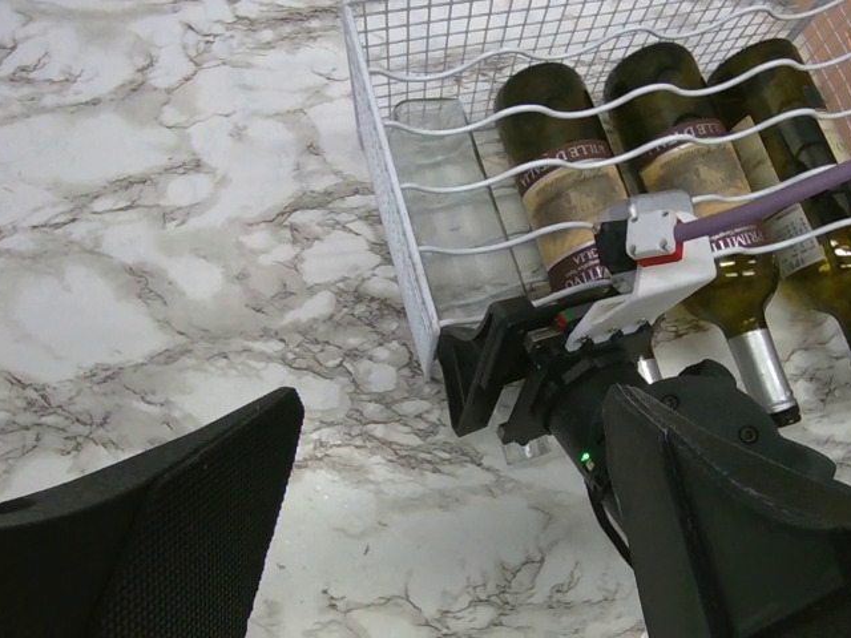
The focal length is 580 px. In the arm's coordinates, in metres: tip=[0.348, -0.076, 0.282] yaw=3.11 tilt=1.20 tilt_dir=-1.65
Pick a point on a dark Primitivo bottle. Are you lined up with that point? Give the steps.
Dark Primitivo bottle: pixel (567, 193)
Where the gripper would land if it went straight down: (419, 474)
Gap right in the picture ≈ 0.091 m
Gap up in the picture ≈ 0.177 m
Picture right, in the arm's axes = (cos(yaw), sin(yaw)) = (cos(3.11), sin(3.11)) = (-1.000, 0.032)
Picture up, in the arm's axes = (-sin(yaw), cos(yaw)) = (-0.032, -1.000)
Move = gap right × picture right + gap up × picture up = 0.091 × (-1.000, 0.032) + 0.177 × (-0.032, -1.000) = (-0.097, -0.174) m
Goal = tip + move = (0.348, -0.076) + (-0.097, -0.174) = (0.251, -0.250) m
Distance to move = √((-0.097)² + (-0.174)²) = 0.199 m
Lined up (within 0.02 m)? 0.199 ≥ 0.02, so no
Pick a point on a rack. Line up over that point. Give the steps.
Rack: pixel (406, 53)
Where the gripper would land if it went straight down: (419, 474)
Gap right in the picture ≈ -0.020 m
Gap up in the picture ≈ 0.340 m
Picture right, in the arm's axes = (cos(yaw), sin(yaw)) = (cos(3.11), sin(3.11)) = (-1.000, 0.032)
Picture up, in the arm's axes = (-sin(yaw), cos(yaw)) = (-0.032, -1.000)
Move = gap right × picture right + gap up × picture up = -0.020 × (-1.000, 0.032) + 0.340 × (-0.032, -1.000) = (0.009, -0.341) m
Goal = tip + move = (0.348, -0.076) + (0.009, -0.341) = (0.357, -0.417) m
Distance to move = √(0.009² + (-0.341)²) = 0.341 m
Lined up to begin with (within 0.02 m)? 0.341 ≥ 0.02, so no
